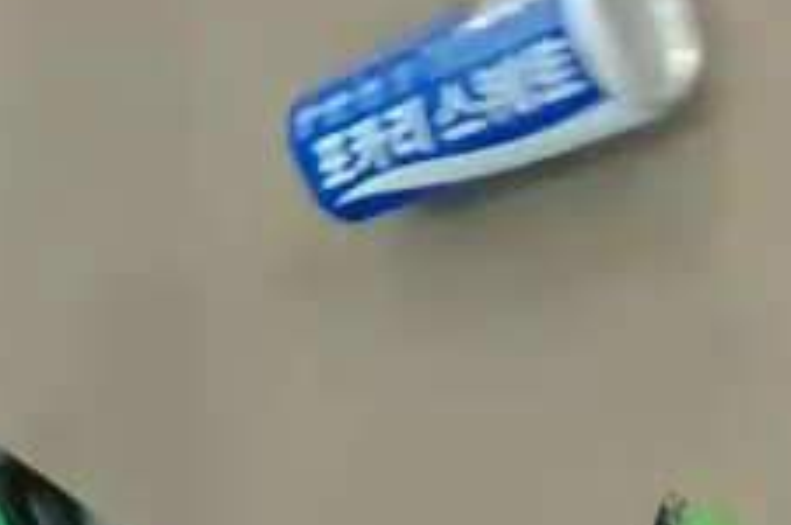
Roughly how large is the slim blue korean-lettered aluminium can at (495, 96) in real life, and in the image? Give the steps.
True span: about 13.2 cm
Edges: (312, 188), (688, 0)
Span in the image = sqrt((688 - 312)^2 + (188 - 0)^2) = 420 px
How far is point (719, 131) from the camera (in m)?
0.34
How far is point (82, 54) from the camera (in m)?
0.64
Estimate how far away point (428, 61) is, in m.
0.36
